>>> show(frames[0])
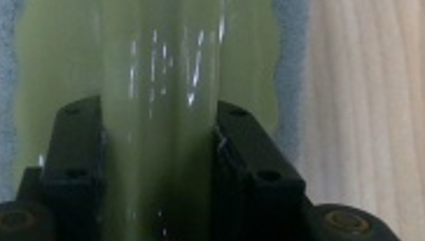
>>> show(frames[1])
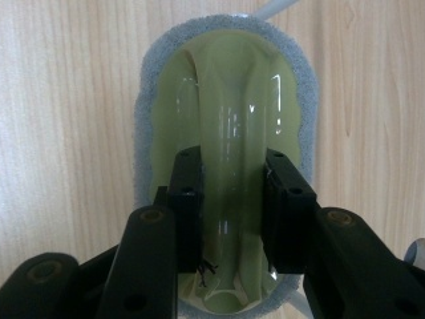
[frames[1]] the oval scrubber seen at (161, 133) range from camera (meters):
0.101
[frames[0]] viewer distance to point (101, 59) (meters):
0.086
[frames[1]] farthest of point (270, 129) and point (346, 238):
point (270, 129)
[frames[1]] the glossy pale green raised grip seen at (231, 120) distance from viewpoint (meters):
0.087
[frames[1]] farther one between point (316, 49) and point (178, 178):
point (316, 49)
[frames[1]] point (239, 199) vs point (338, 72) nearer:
point (239, 199)
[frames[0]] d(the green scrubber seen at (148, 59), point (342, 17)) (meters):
0.120
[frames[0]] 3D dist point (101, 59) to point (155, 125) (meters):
0.015
